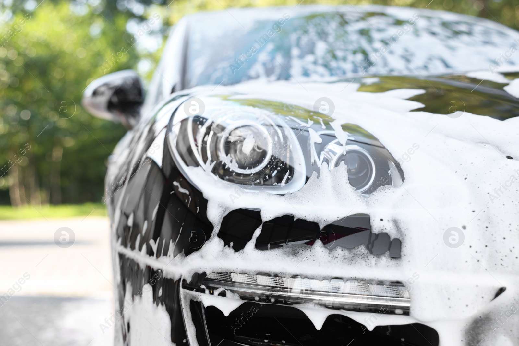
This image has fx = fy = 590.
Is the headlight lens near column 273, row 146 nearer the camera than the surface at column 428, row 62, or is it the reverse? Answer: The headlight lens near column 273, row 146
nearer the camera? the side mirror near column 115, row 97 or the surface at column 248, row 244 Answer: The surface at column 248, row 244
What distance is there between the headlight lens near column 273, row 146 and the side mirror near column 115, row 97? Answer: 105.8 centimeters
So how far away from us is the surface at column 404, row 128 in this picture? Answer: 120.4 centimeters
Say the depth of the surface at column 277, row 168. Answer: 113.2 centimeters
